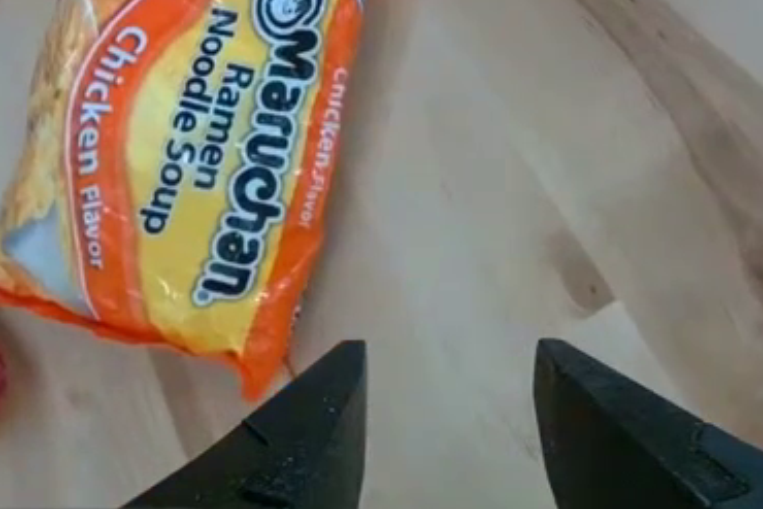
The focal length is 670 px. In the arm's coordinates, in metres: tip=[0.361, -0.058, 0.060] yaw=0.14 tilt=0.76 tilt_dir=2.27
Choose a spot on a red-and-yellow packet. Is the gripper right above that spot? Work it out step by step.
Red-and-yellow packet: at (155, 238)
Where the gripper would land: (557, 401)
Error right in the image ~ -0.098 m
Error up in the image ~ 0.044 m
Image right, in the arm's axes = (cos(yaw), sin(yaw)) = (cos(0.14), sin(0.14)) = (0.990, 0.140)
Image up, in the arm's axes = (-sin(yaw), cos(yaw)) = (-0.140, 0.990)
Move = error right * image right + error up * image up = -0.098 * (0.990, 0.140) + 0.044 * (-0.140, 0.990) = (-0.103, 0.030) m
New position = tip + move = (0.361, -0.058) + (-0.103, 0.030) = (0.258, -0.028) m
Distance to move = sqrt((-0.103)**2 + 0.030**2) = 0.107 m
Lined up (within 0.02 m)? 0.107 >= 0.02, so no
